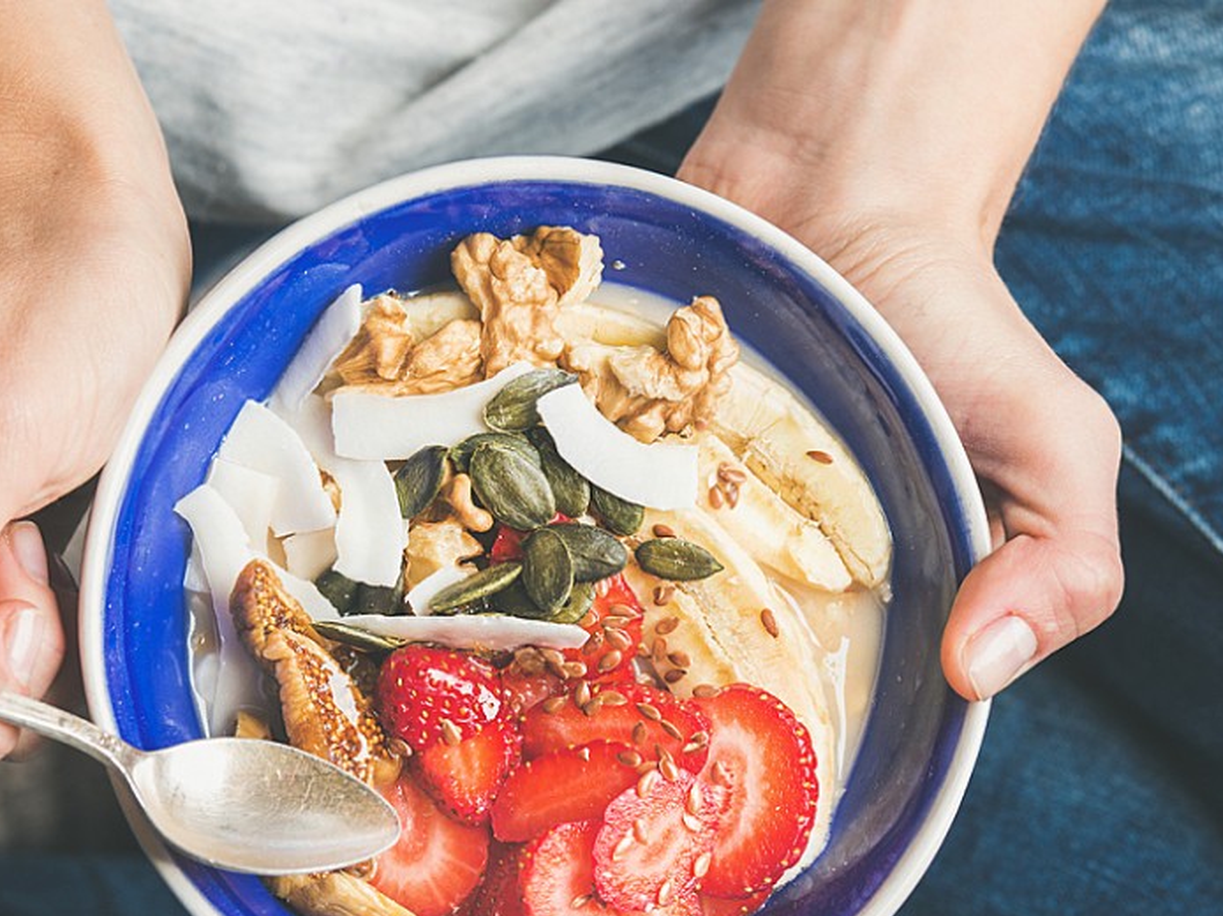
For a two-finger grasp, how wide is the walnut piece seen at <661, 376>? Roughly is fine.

It's about 0.02 metres across.

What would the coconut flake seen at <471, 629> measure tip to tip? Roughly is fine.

Estimated 0.05 metres.

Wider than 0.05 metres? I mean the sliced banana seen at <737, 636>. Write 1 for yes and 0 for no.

0

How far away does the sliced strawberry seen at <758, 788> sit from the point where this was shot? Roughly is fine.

Depth: 0.35 metres.

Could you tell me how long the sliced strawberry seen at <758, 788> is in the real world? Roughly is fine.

My estimate is 0.04 metres.

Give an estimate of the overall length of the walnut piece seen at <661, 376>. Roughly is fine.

Roughly 0.03 metres at its longest.

